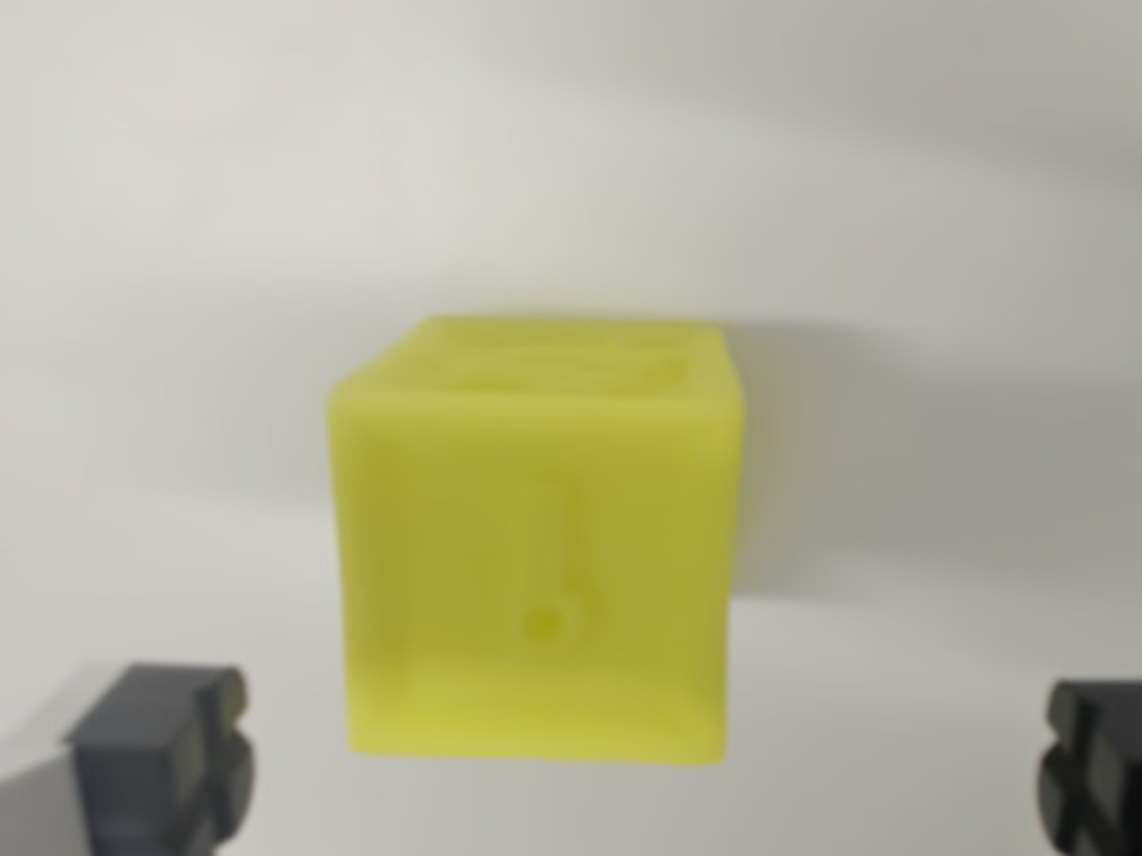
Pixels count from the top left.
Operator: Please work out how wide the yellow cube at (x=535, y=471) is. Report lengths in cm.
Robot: 5.3cm, roughly.
